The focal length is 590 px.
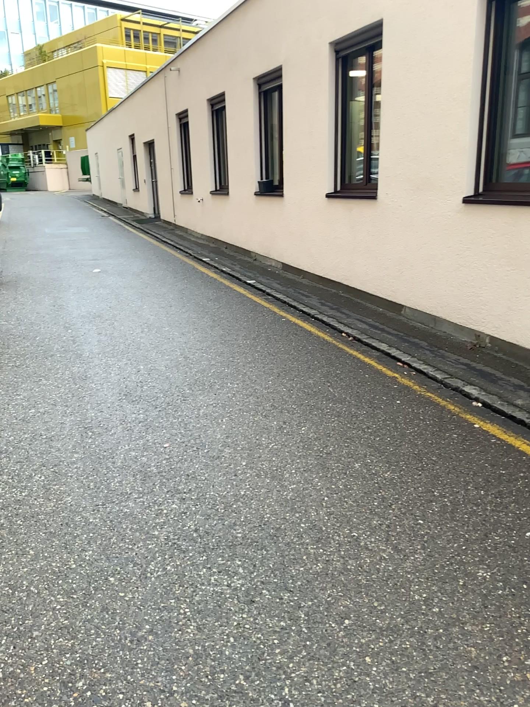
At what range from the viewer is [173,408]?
391 centimetres

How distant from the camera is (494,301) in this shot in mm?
4898

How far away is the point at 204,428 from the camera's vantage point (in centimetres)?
363

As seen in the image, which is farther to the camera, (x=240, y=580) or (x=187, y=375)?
(x=187, y=375)

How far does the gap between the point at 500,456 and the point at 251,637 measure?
77.0 inches

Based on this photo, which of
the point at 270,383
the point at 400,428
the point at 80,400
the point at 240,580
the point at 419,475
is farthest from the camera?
the point at 270,383

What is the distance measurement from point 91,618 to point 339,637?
0.87m

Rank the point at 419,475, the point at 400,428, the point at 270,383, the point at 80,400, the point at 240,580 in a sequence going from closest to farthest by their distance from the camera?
1. the point at 240,580
2. the point at 419,475
3. the point at 400,428
4. the point at 80,400
5. the point at 270,383

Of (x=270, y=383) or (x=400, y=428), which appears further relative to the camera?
(x=270, y=383)

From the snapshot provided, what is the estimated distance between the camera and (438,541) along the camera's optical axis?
2.55 m

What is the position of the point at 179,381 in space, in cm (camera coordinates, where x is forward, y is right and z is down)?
(441, -63, 27)

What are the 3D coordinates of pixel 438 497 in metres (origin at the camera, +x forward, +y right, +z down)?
(2.89, 0.86, 0.75)

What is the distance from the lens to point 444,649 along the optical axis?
6.45ft

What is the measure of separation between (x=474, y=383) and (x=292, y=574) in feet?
8.58

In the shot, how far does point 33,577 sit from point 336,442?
1.82 meters

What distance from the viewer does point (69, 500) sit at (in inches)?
111

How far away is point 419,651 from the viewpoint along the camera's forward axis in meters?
1.95

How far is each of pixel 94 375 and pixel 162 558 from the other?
233cm

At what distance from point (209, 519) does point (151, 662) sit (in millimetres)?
828

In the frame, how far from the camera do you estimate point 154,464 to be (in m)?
3.18

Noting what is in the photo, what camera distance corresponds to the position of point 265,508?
9.12 feet

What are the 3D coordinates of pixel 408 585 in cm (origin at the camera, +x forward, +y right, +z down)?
(226, 56, 92)

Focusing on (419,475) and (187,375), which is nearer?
(419,475)
